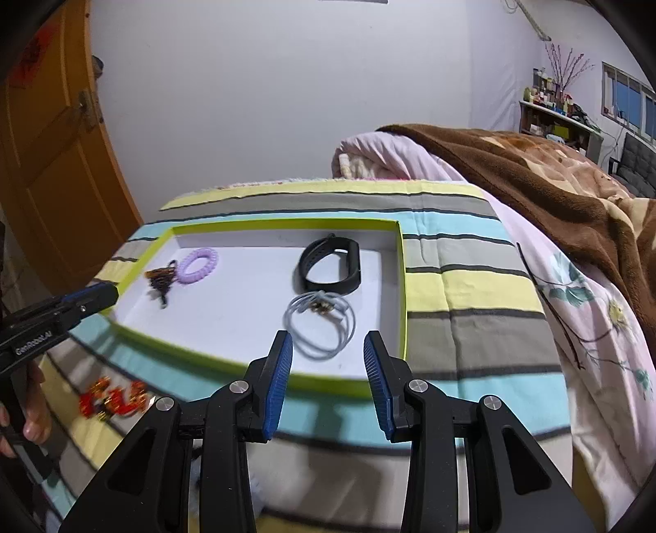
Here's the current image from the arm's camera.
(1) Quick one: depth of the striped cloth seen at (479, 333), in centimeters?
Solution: 15.7 centimeters
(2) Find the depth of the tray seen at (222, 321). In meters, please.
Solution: 0.199 meters
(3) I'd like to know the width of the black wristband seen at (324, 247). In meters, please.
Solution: 0.053 meters
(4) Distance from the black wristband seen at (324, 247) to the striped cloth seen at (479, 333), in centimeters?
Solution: 15.4 centimeters
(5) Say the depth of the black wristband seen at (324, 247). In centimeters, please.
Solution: 23.4 centimeters
